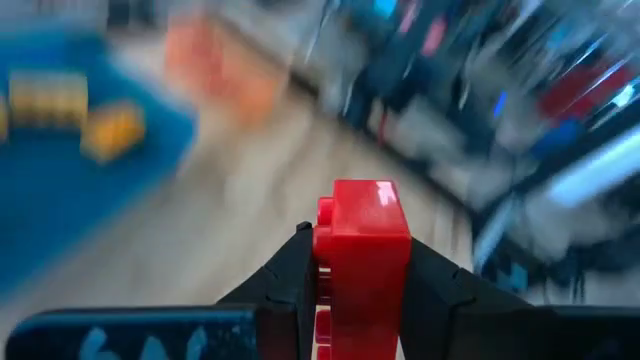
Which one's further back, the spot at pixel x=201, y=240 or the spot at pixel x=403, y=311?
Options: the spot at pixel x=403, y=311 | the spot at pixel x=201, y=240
the spot at pixel x=201, y=240
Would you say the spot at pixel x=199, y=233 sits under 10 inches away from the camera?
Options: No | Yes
No
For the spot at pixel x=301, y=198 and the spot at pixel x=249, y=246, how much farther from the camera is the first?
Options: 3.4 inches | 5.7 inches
3.4 inches
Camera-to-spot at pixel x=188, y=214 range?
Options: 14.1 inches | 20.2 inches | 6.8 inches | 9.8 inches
14.1 inches
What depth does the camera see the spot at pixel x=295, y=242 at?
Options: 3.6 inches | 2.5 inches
3.6 inches
